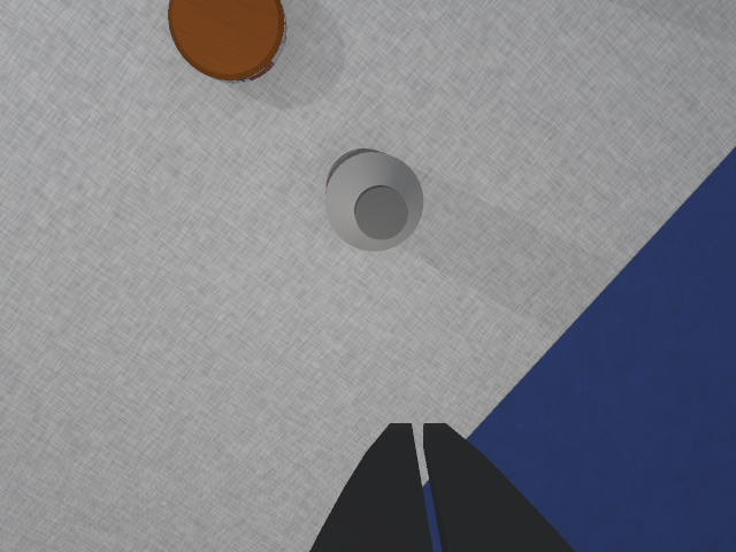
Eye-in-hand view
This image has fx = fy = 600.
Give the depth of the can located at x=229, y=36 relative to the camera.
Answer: 43.9 cm
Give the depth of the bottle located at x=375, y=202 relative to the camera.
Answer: 33.5 cm
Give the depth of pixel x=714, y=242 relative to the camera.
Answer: 139.3 cm
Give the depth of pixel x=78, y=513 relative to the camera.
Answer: 56.0 cm
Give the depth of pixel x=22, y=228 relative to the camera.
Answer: 49.6 cm
